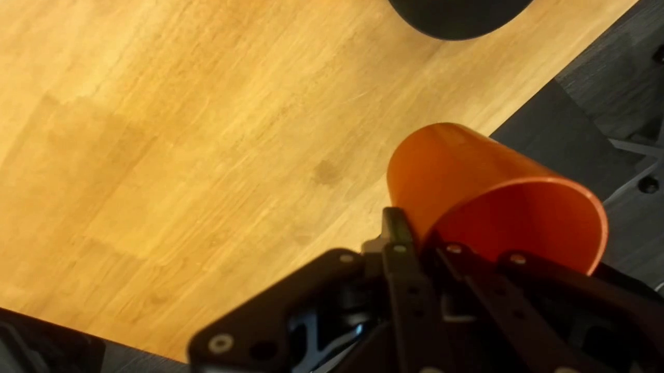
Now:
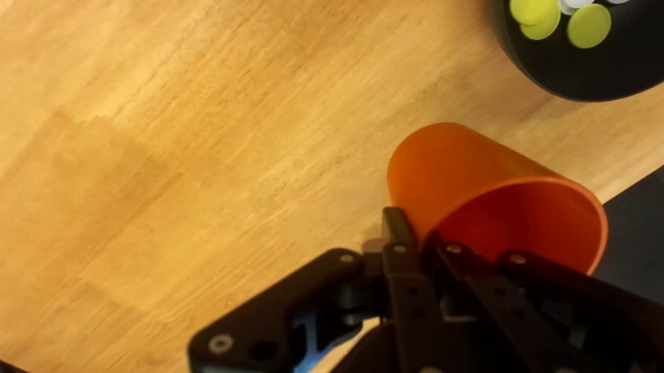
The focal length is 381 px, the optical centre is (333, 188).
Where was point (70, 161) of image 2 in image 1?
[62, 137]
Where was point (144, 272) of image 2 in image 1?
[138, 224]
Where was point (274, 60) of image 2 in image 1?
[218, 34]
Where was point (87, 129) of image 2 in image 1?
[72, 108]
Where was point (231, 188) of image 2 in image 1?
[200, 144]
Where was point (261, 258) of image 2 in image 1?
[234, 201]
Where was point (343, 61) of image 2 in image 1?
[274, 29]
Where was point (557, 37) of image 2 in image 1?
out of view
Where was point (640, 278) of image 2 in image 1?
hidden
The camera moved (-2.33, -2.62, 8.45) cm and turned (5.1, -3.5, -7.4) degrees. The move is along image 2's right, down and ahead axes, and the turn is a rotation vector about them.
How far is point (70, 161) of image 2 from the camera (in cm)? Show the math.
Match in image 1: (62, 137)
Lens distortion: small
With the camera's turn undone = (62, 137) rotated by (-5.1, 3.5, 7.4) degrees = (105, 141)
Disparity in x = 105 - 70 = 35 px
Pixels from centre = 105 - 333 = -228 px
Depth = (focal length × move right - pixels from centre × move ahead) / disparity = (381 × (-2.33) - (-228) × 8.45) / 35 = (-887.73 - (-1926.6)) / 35 = 1038.87 / 35 = 29.7 cm
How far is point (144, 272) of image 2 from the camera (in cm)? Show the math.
Match in image 1: (138, 224)
Lens distortion: small
With the camera's turn undone = (138, 224) rotated by (-5.1, 3.5, 7.4) degrees = (160, 233)
Disparity in y = 233 - 272 = -39 px
Pixels from centre = 233 - 188 = 45 px
Depth = (focal length × move down - pixels from centre × move ahead) / disparity = (381 × (-2.62) - 45 × 8.45) / (-39) = (-998.22 - 380.25) / (-39) = -1378.47 / (-39) = 35.3 cm
